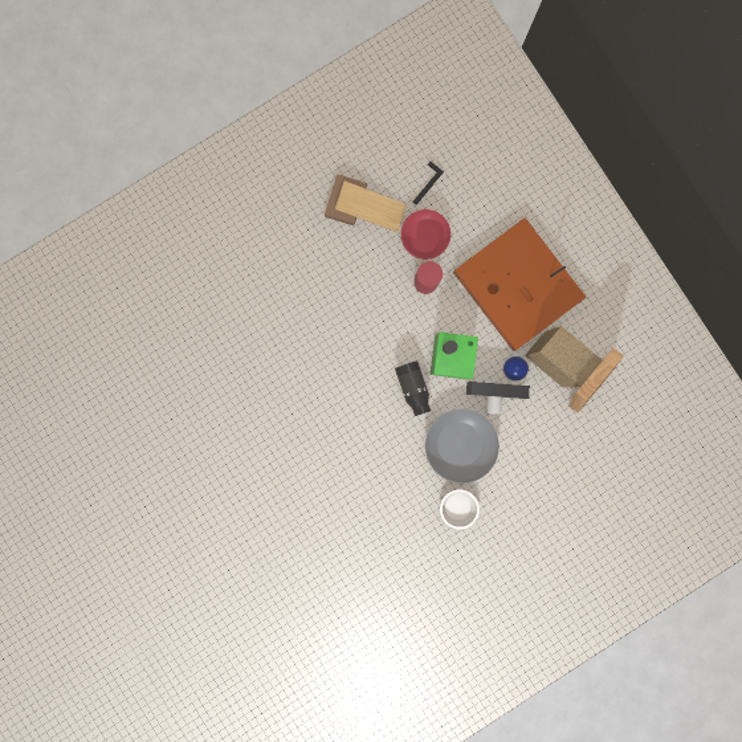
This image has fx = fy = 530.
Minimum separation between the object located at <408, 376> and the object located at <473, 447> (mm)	16
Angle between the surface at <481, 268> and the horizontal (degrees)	0
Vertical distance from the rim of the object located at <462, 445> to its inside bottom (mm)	25
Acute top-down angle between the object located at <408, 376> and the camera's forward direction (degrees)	19
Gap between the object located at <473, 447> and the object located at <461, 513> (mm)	15
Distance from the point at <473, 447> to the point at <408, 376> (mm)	172
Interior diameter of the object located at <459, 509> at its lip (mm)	60
